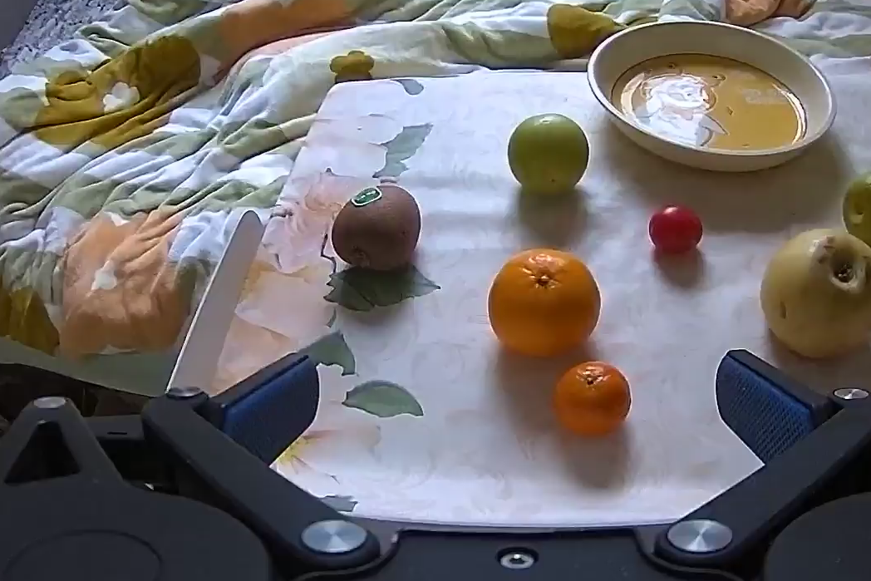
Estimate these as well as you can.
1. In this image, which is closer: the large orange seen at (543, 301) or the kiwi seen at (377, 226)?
the large orange
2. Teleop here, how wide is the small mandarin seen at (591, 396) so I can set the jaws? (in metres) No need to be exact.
0.04 m
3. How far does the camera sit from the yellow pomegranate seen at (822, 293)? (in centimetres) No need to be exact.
28 cm
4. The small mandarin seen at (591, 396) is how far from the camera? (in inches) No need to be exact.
11 in
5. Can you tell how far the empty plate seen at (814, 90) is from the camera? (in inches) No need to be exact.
18 in
